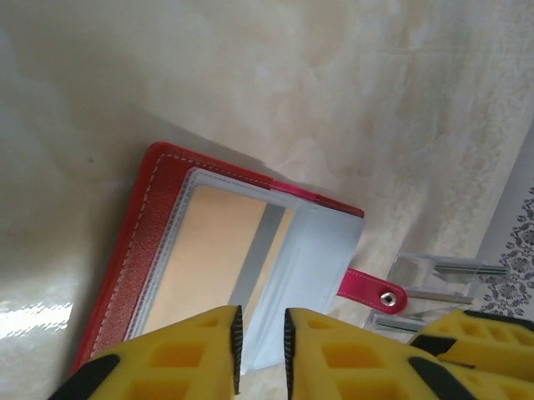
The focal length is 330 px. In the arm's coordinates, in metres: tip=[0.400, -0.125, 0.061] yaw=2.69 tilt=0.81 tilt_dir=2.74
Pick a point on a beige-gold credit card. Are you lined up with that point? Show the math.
Beige-gold credit card: at (230, 233)
Going straight down, the gripper lands at: (190, 269)
Error right in the image ≈ 0.019 m
Error up in the image ≈ 0.007 m
Image right, in the arm's axes = (cos(yaw), sin(yaw)) = (cos(2.69), sin(2.69)) = (-0.900, 0.436)
Image up, in the arm's axes = (-sin(yaw), cos(yaw)) = (-0.436, -0.900)
Move = error right × image right + error up × image up = 0.019 × (-0.900, 0.436) + 0.007 × (-0.436, -0.900) = (-0.020, 0.002) m
Target = tip + move = (0.400, -0.125) + (-0.020, 0.002) = (0.380, -0.123) m
Length of the move = √((-0.020)² + 0.002²) = 0.02010 m
Lined up (within 0.02 m)? 0.02010 ≥ 0.02, so no
